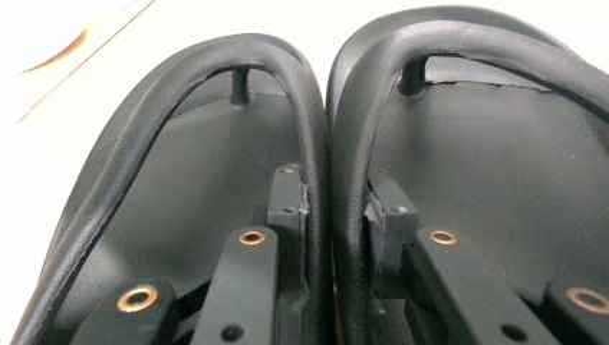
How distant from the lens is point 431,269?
0.062 m

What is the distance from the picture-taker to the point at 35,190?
20.8cm

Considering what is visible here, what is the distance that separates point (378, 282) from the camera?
0.078 metres

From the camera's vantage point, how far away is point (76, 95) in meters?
0.248

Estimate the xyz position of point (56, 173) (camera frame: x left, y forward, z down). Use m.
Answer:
(0.170, 0.213, 0.001)

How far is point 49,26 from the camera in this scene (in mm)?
317

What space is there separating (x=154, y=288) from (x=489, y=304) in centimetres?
5.9

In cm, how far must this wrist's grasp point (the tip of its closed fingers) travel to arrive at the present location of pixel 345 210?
2.7

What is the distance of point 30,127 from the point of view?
23.4 cm

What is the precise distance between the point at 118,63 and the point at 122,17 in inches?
3.01

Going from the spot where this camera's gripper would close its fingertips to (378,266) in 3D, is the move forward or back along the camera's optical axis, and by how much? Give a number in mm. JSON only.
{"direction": "back", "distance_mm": 35}

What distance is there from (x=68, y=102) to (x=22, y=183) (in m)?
0.070

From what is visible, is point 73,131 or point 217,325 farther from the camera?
point 73,131

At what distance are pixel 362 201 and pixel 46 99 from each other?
0.942ft

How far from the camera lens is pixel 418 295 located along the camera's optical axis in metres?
0.066

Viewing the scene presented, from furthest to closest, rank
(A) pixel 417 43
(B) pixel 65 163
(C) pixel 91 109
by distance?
1. (C) pixel 91 109
2. (B) pixel 65 163
3. (A) pixel 417 43

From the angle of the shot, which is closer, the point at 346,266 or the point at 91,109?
the point at 346,266

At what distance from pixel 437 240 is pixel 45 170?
25.6cm

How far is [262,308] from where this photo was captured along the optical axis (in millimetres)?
51

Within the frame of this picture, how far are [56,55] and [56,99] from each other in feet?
0.231

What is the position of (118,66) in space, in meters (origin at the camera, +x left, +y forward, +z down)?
(0.156, 0.261, -0.089)

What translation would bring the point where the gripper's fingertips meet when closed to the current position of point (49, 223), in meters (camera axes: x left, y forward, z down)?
(0.167, 0.080, 0.025)

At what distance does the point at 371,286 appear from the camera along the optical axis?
0.267 feet

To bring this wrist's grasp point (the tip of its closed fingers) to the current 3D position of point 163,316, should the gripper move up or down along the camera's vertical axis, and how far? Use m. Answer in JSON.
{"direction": "down", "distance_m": 0.018}

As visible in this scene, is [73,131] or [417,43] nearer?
[417,43]

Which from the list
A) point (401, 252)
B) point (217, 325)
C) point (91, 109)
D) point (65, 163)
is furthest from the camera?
point (91, 109)

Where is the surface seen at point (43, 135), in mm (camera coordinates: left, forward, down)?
(191, 228, -27)
